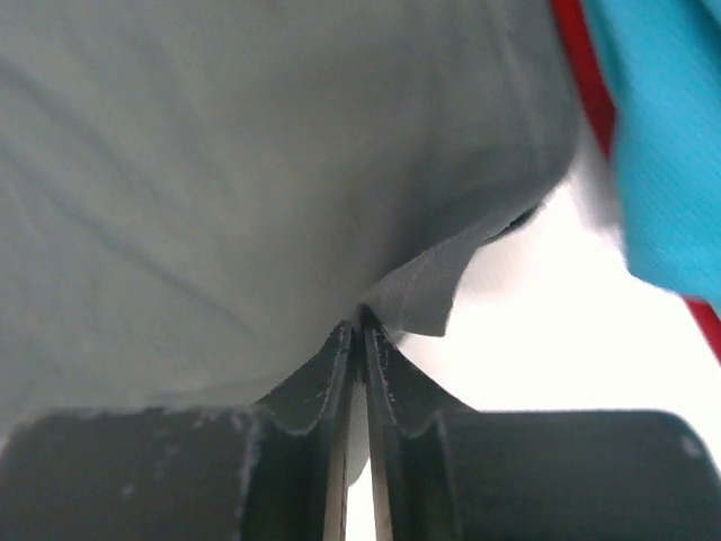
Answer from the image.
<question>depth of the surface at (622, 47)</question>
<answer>~0.104 m</answer>
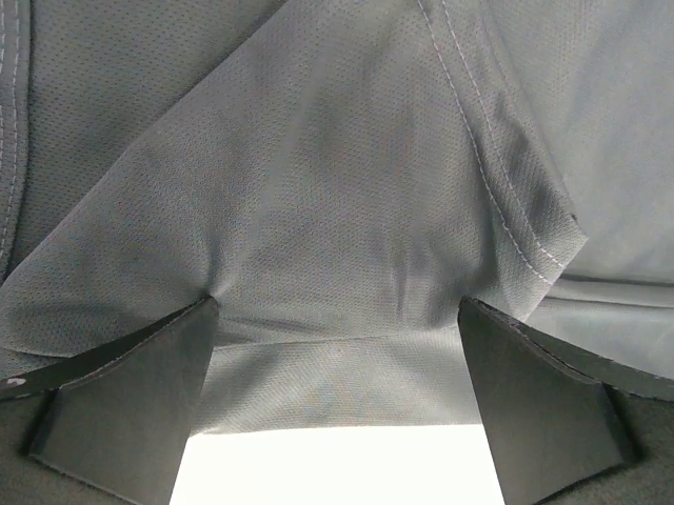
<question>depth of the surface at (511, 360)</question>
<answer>~0.103 m</answer>
